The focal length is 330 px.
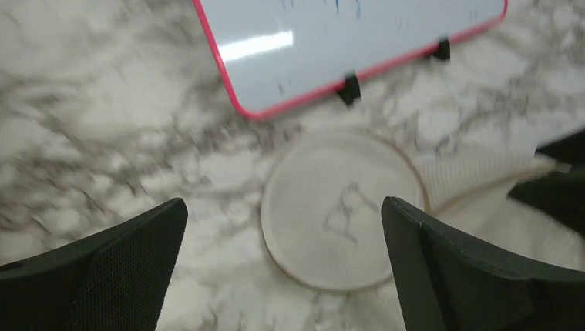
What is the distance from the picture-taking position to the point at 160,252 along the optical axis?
0.122 meters

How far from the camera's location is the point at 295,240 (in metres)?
0.346

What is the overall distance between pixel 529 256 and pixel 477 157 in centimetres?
13.1

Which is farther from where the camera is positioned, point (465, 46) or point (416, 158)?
point (465, 46)

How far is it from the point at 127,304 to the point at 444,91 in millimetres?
438

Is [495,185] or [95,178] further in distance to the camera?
[495,185]

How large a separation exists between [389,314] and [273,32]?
1.010ft

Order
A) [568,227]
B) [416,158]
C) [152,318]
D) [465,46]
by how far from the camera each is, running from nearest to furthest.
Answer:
[152,318] → [568,227] → [416,158] → [465,46]

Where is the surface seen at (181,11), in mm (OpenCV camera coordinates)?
(-132, -183, 396)

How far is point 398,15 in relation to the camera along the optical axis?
0.380 meters

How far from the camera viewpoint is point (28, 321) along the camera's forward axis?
64mm

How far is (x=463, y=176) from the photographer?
0.403 metres

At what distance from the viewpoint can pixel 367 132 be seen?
0.396 m

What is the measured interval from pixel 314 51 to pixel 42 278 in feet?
1.056

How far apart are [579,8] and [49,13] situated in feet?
2.478

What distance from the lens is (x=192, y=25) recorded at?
39.4 cm

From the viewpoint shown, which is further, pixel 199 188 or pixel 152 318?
pixel 199 188

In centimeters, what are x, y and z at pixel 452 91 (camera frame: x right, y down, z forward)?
(21.2, -9.7, 43.5)

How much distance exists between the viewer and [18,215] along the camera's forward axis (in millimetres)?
309

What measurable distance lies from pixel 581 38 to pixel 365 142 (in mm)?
424

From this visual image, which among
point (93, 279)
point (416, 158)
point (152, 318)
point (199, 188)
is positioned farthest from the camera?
point (416, 158)

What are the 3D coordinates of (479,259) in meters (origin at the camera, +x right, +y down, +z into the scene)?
(0.044, 0.022, 0.077)

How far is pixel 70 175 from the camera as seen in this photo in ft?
1.070
